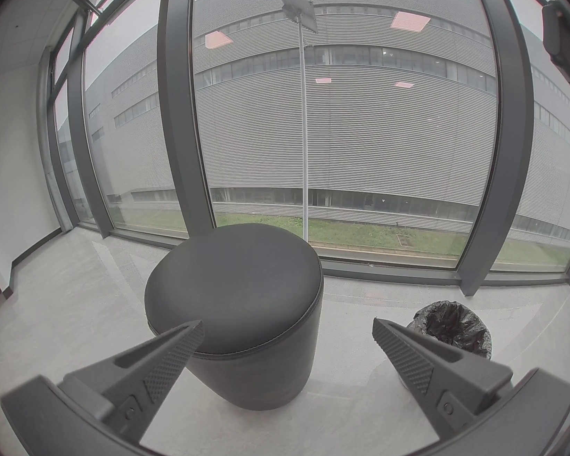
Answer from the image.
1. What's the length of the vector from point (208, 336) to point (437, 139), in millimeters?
approximately 918 mm
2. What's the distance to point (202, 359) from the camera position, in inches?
approximately 6.8 in
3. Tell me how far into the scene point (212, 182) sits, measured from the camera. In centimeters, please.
approximately 88.5 cm
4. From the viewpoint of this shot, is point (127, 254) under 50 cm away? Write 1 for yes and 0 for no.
0
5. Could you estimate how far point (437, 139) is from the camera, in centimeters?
approximately 54.0 cm
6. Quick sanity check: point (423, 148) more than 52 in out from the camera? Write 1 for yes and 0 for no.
0
